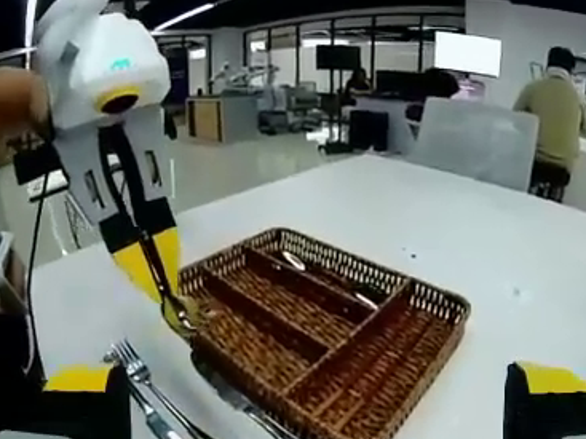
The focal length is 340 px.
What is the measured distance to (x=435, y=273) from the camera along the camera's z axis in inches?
21.39

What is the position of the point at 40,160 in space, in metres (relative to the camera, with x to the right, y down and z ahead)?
(-0.171, -0.040, 0.179)

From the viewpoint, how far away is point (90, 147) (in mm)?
187

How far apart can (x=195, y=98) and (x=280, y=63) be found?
5.648ft

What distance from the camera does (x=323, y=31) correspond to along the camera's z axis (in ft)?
17.343

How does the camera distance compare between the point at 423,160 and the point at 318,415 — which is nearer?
the point at 318,415

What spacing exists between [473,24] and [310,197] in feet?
16.250

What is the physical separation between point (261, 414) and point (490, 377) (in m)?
0.277

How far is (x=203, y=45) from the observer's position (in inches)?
219.74

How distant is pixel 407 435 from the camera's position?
272mm

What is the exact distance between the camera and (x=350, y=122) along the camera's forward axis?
4.518 m

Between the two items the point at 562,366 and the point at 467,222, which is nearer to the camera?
the point at 562,366

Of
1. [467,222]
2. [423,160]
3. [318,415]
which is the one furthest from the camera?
[423,160]

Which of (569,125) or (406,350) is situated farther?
(569,125)

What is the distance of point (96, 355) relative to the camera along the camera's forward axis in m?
0.363

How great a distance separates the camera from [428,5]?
433.0 centimetres

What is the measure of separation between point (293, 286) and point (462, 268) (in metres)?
0.315

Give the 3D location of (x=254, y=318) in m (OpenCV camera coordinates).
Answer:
(-0.050, 0.128, 0.423)

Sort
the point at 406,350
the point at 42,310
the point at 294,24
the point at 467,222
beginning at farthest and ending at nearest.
the point at 294,24 → the point at 467,222 → the point at 42,310 → the point at 406,350

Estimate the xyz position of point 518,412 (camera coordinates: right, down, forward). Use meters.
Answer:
(0.059, 0.051, 0.064)

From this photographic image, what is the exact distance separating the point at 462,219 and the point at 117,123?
29.53 inches

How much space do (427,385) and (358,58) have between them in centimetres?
432.7

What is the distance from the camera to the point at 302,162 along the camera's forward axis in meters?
4.080
